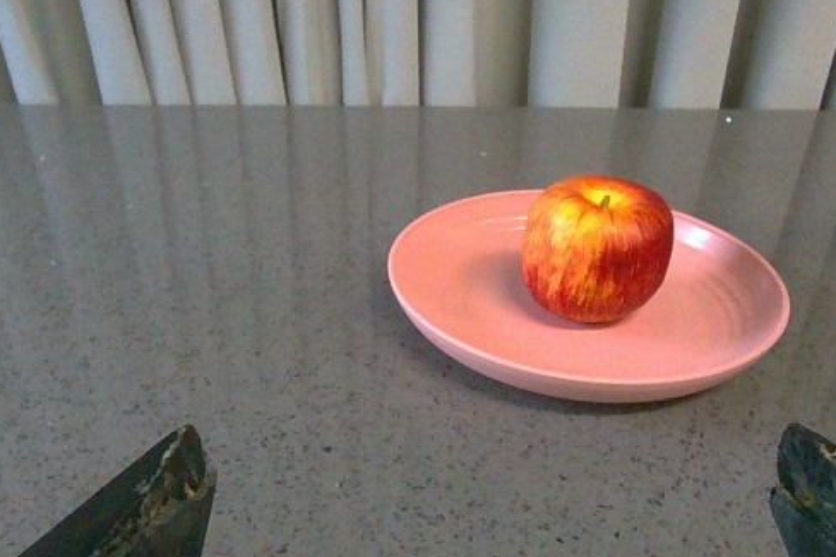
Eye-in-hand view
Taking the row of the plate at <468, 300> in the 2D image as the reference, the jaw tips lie below it.
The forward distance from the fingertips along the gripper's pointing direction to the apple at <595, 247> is 194 mm.
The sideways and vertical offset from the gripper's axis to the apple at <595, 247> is 70 mm right and 65 mm down.
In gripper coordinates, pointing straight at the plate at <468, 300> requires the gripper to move down.
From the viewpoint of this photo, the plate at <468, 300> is 353 mm away.
